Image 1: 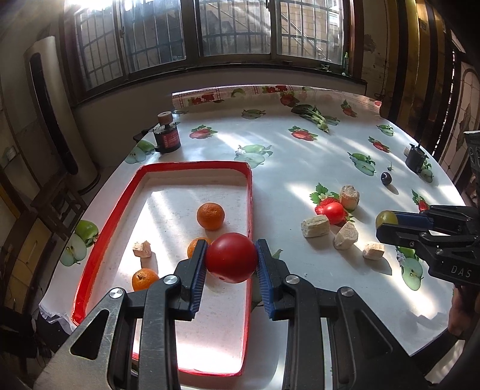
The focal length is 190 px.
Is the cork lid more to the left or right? left
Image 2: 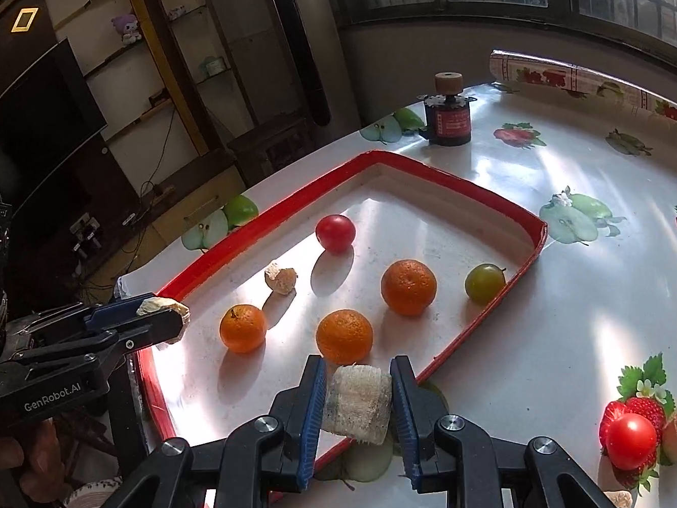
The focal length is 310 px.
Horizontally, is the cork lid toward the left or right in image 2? right
